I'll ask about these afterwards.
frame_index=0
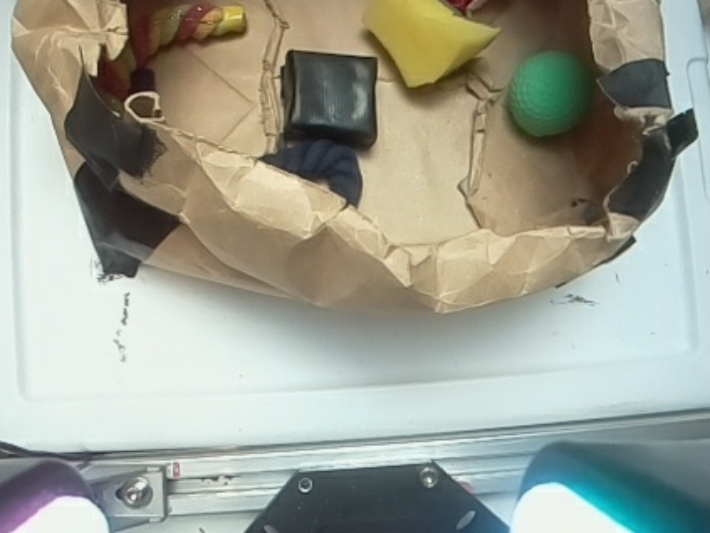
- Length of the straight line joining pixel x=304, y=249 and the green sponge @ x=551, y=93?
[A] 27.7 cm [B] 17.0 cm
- B
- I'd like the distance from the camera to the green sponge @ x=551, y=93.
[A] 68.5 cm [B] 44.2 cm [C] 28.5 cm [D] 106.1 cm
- C
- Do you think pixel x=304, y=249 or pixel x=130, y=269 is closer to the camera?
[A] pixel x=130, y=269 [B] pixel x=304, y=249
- B
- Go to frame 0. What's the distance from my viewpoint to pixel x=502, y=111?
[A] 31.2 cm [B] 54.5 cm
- A
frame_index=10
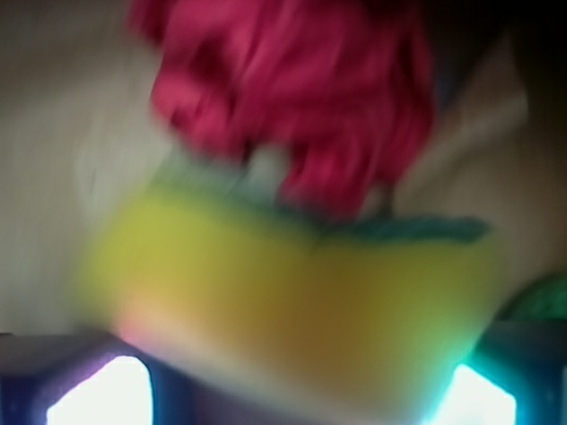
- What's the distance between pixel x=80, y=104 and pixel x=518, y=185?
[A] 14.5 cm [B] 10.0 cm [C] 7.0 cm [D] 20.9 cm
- B
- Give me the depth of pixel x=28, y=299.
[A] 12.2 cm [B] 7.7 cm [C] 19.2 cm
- B
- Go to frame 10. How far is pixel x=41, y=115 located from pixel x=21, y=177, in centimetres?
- 1.5 cm.
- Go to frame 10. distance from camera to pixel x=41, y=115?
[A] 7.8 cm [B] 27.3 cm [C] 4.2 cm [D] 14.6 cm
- A
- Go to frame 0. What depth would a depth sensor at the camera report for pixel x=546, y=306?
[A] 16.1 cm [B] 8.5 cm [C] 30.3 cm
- C
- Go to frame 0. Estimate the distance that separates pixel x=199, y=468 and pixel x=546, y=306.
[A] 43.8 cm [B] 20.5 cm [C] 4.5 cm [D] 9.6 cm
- B
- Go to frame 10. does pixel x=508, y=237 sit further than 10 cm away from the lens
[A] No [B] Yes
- A
